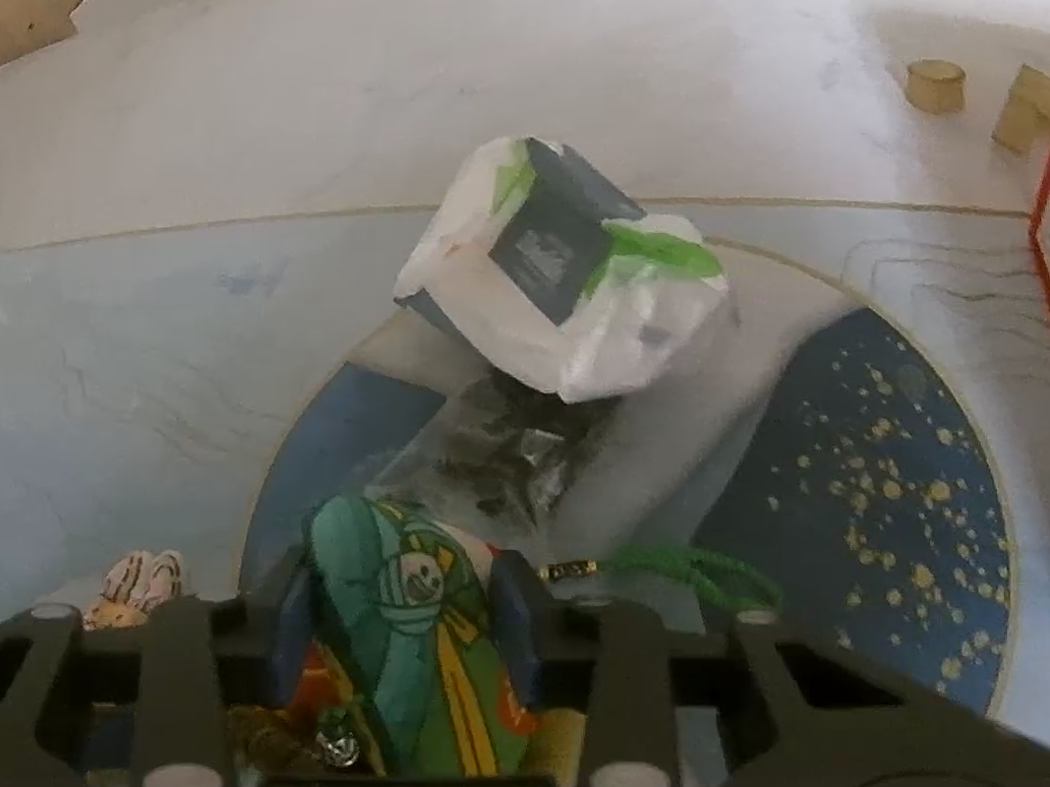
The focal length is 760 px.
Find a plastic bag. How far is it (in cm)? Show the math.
Position in the image: (558, 299)
Endpoints: (507, 374), (620, 192)
Size in pixels = sqrt((620 - 507)**2 + (374 - 192)**2) = 214 px
True size ~ 6.2 cm
Depth = focal length * true size / size in pixels = 760 * 6.2 / 214 = 22.0 cm
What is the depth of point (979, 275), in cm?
22.4
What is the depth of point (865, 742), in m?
0.057
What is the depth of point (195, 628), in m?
0.086
